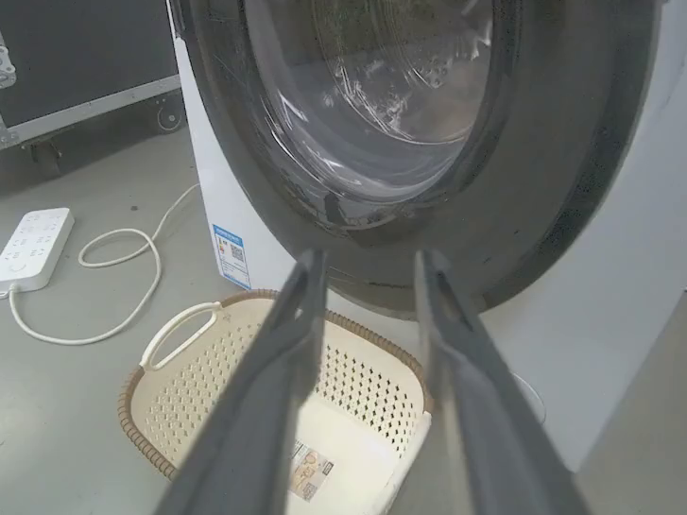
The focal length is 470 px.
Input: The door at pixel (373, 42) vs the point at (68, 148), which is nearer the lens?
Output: The door at pixel (373, 42) sits closer.
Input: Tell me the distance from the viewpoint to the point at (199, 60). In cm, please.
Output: Looks like 52.2 centimeters.
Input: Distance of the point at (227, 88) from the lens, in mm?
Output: Maybe 522 millimeters.
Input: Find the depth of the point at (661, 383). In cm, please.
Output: Looks like 67.0 centimeters.
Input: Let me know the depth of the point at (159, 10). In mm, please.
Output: 1171 millimeters from the camera.
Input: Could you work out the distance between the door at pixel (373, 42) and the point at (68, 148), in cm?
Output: My estimate is 121.0 centimeters.
